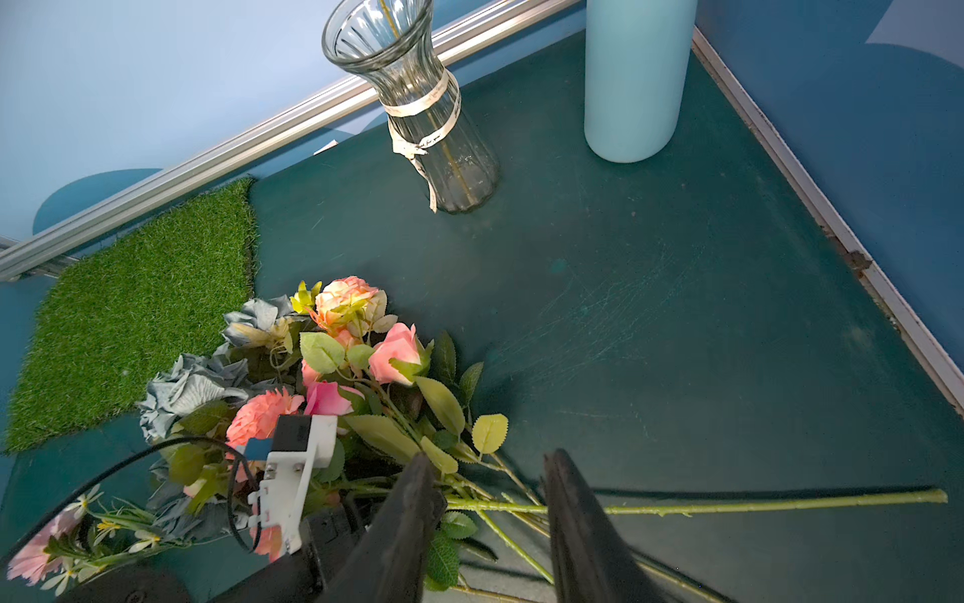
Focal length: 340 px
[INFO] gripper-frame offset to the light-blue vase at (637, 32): 0.116 m to the right; 0.136 m up; 0.259 m forward.
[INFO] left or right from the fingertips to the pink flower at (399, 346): Left.
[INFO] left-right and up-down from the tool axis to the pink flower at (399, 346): 0.093 m to the left; 0.124 m down.
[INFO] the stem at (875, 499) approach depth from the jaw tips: 0.096 m.
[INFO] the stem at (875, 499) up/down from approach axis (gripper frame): 0.152 m down.
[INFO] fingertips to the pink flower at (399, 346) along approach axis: 0.230 m.
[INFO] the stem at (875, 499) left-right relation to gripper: Right.
